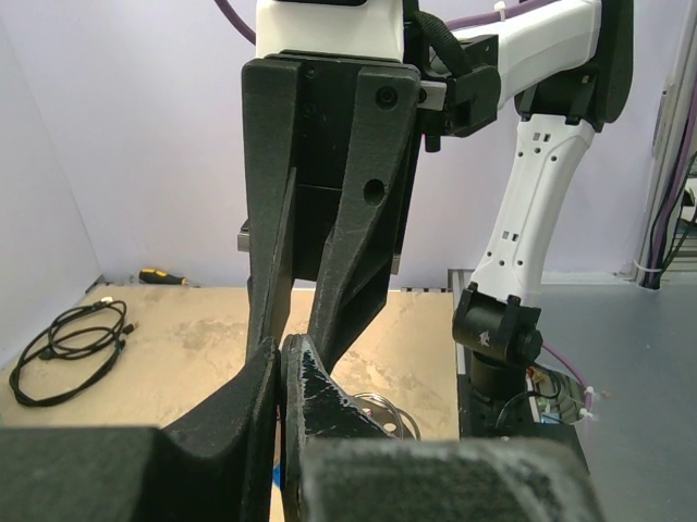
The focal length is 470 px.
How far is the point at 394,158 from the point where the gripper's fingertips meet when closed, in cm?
7.6

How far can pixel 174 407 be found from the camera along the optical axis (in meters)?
0.616

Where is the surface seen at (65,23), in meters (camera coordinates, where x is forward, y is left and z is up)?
(0.737, 0.468, 0.394)

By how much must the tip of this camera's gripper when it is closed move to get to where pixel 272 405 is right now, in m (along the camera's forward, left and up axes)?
(-0.045, -0.002, -0.006)

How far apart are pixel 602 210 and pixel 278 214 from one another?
72.7 cm

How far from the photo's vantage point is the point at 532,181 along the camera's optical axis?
0.489 meters

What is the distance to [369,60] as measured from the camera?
17.9cm

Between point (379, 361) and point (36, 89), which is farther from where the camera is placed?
point (36, 89)

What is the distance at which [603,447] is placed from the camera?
0.513 metres

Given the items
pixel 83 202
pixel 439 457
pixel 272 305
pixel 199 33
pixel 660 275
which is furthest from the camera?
pixel 83 202

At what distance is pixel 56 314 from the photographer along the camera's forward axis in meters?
0.853

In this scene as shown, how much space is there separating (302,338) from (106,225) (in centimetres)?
93.5

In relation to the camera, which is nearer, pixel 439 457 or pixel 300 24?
pixel 439 457

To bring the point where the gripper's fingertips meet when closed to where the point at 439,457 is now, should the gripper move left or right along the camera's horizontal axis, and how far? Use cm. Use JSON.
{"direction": "right", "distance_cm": 2.6}

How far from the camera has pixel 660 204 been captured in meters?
0.718

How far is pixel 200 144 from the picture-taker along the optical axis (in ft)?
2.647

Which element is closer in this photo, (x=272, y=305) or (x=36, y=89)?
(x=272, y=305)

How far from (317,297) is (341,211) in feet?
0.105

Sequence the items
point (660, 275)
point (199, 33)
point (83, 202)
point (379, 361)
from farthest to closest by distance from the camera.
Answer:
point (83, 202) > point (660, 275) > point (199, 33) > point (379, 361)

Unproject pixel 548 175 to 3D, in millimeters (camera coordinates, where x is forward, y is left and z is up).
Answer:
(480, -197, 85)

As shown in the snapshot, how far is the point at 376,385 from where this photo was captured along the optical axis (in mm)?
628

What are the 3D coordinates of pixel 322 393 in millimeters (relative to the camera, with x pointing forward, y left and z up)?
(96, 5, -27)

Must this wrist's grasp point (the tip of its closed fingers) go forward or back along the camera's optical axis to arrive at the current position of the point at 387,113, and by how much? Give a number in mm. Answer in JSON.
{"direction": "forward", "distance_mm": 22}

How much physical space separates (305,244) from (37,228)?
0.830 metres

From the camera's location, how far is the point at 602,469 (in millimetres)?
490

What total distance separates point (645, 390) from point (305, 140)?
22.74 inches

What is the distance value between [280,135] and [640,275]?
2.541ft
